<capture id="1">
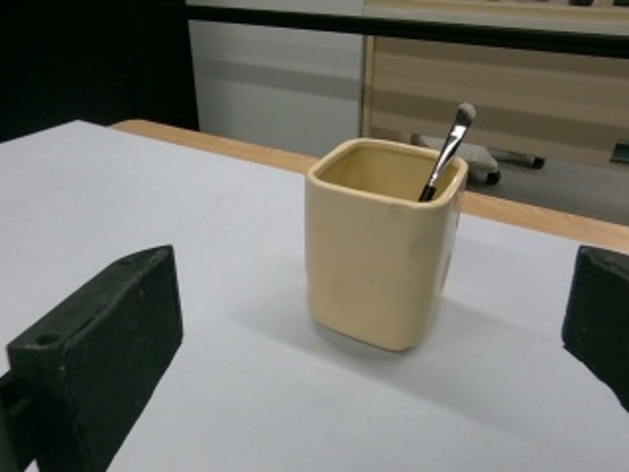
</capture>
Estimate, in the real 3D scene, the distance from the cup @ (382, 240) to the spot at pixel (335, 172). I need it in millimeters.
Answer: 67 millimeters
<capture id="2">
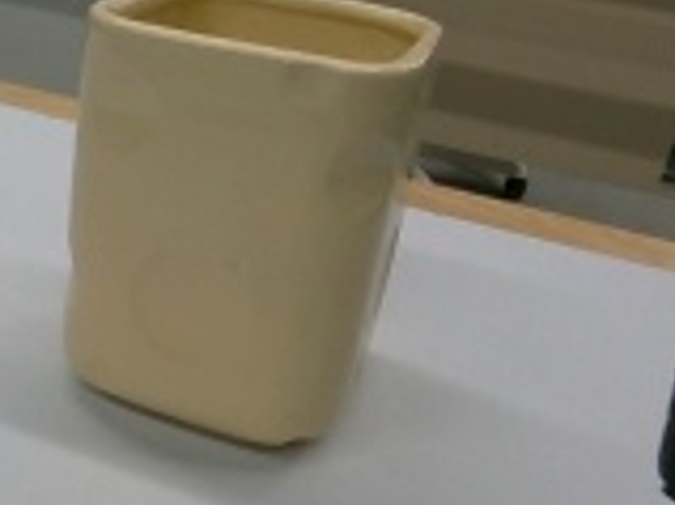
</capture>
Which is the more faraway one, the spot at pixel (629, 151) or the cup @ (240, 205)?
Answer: the spot at pixel (629, 151)
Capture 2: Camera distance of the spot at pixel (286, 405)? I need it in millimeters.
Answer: 240 millimeters
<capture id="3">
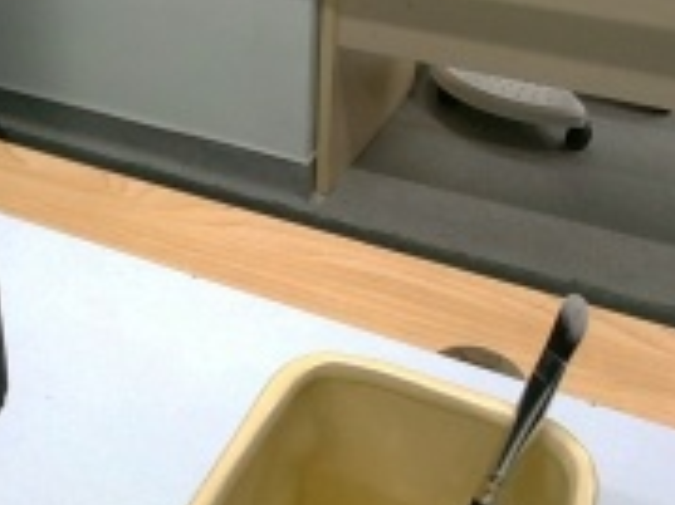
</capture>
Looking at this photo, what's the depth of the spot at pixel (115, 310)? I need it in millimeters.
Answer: 398 millimeters
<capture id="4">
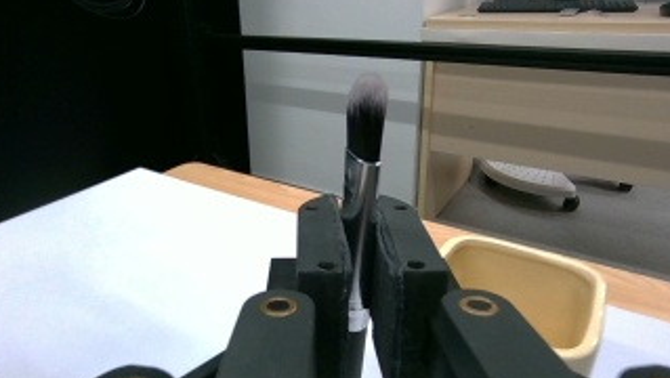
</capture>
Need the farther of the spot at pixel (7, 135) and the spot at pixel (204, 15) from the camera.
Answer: the spot at pixel (204, 15)
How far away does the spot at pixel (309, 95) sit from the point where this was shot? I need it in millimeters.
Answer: 1759 millimeters
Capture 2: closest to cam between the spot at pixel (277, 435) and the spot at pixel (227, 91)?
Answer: the spot at pixel (227, 91)
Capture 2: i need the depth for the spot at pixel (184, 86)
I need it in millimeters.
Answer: 208 millimeters
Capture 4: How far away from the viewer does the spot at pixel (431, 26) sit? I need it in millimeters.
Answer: 1391 millimeters
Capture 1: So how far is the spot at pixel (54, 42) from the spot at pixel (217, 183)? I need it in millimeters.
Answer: 1269 millimeters
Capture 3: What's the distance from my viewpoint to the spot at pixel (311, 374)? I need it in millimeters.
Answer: 215 millimeters
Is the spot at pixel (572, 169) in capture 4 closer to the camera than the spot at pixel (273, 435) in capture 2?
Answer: no
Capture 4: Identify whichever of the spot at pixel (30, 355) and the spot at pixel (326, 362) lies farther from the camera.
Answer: the spot at pixel (30, 355)
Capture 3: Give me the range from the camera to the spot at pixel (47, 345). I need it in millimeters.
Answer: 376 millimeters
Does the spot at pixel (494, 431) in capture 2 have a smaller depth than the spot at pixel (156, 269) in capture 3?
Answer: yes
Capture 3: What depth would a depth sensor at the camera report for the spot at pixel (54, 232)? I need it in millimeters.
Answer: 450 millimeters
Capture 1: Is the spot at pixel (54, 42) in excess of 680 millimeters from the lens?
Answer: yes
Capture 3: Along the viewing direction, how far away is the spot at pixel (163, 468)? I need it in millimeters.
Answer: 323 millimeters
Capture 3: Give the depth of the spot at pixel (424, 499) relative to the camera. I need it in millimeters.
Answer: 233 millimeters
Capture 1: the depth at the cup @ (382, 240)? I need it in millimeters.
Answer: 222 millimeters
